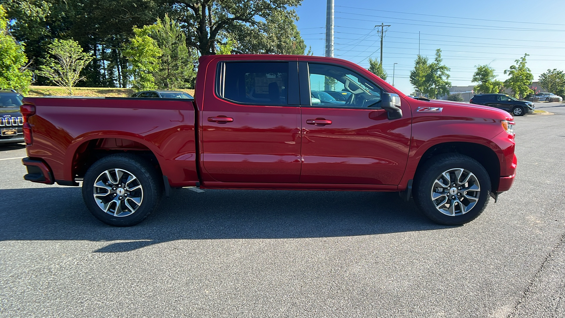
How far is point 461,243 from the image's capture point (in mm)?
3502

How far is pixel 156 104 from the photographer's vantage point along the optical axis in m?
3.74

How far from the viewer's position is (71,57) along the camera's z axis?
70.0ft

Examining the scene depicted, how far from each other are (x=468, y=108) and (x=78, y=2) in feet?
123

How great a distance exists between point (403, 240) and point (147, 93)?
13821mm

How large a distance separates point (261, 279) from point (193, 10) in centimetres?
3535

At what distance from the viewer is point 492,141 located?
3807 millimetres

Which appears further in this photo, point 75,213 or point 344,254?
point 75,213

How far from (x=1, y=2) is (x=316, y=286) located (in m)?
37.1

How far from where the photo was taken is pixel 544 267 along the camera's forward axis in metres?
3.00

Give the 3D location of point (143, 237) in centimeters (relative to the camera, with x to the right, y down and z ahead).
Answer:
(-154, 87, 360)

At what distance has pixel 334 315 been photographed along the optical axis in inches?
91.5

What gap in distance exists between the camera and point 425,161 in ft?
13.4

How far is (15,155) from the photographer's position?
8320 millimetres

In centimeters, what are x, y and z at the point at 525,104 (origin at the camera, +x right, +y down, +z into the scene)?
(1930, -431, 2583)

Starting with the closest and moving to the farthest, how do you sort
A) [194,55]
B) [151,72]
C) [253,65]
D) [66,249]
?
[66,249]
[253,65]
[151,72]
[194,55]

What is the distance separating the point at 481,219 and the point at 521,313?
6.67 feet

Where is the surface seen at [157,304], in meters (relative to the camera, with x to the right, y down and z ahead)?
(-0.94, 1.09, 2.45)

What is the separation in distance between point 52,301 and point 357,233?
2918mm

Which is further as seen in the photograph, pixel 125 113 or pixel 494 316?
pixel 125 113

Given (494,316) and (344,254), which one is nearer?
(494,316)

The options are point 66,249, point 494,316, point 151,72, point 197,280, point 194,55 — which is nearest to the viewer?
point 494,316

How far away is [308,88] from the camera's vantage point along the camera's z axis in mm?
3857
